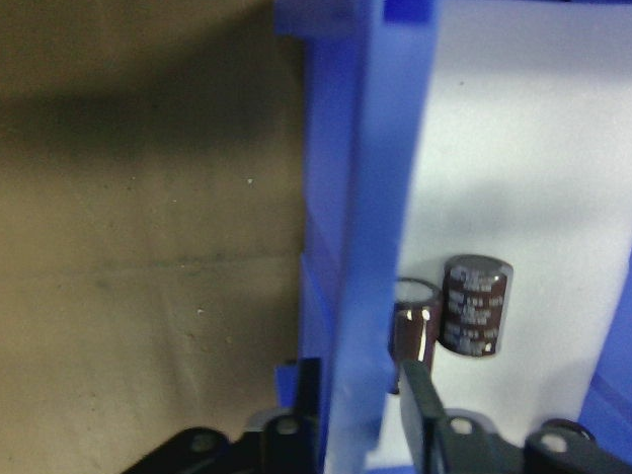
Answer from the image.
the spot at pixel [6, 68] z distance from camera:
197 mm.
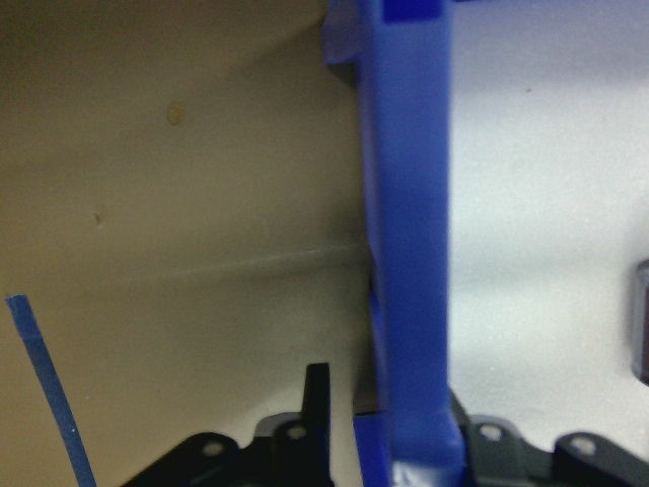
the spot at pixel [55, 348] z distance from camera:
222 mm.
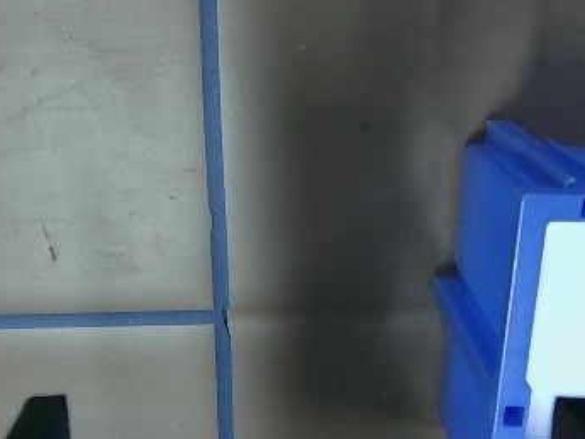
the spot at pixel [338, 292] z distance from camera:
480 mm.
